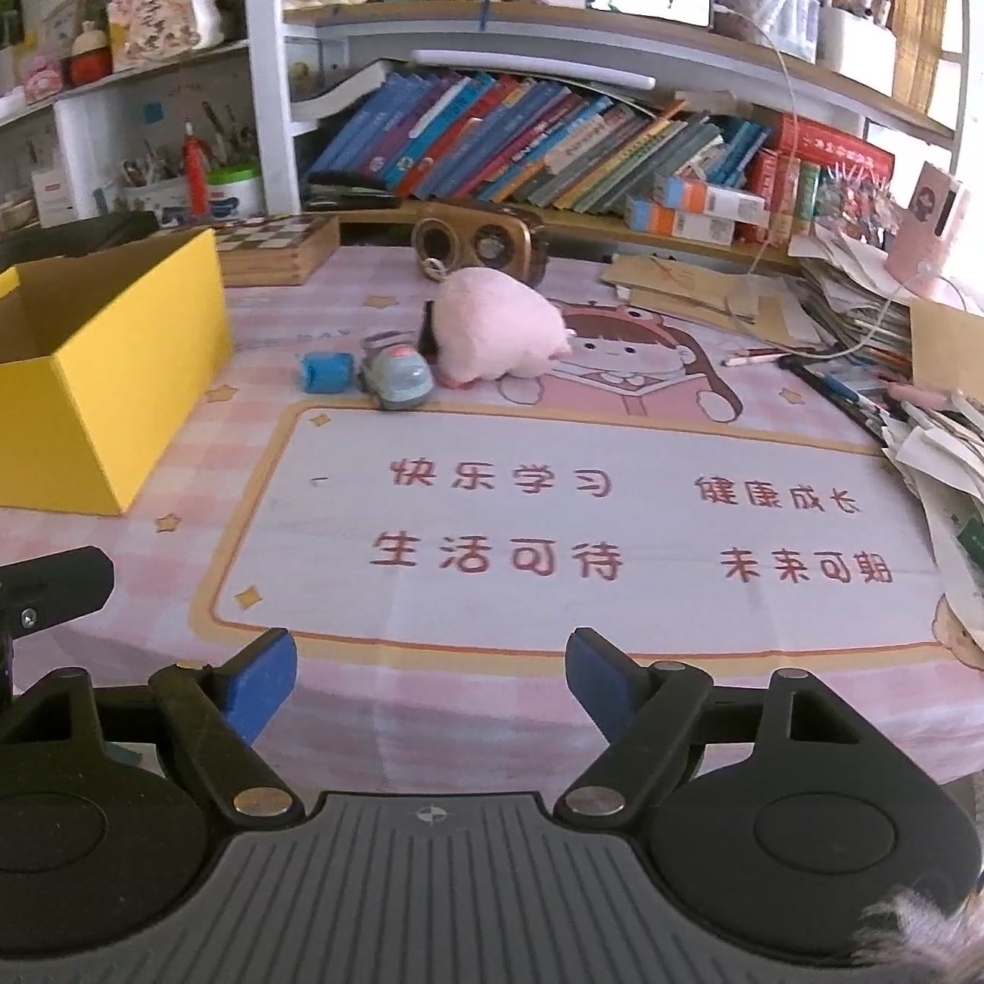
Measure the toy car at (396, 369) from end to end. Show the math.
Actual size ≈ 5.6 cm
Edges: (396, 331), (396, 409)
Size in pixels = 409 - 331 = 78 px
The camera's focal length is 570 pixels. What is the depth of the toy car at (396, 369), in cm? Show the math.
Distance = focal length * actual size / size in pixels = 570 * 5.6 / 78 = 40.9 cm
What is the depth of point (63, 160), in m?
0.67
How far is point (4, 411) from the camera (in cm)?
26.6
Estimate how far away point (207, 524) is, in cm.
32.1
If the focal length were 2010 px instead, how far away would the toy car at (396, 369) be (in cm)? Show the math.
Distance = focal length * actual size / size in pixels = 2010 * 5.6 / 78 = 144.3 cm
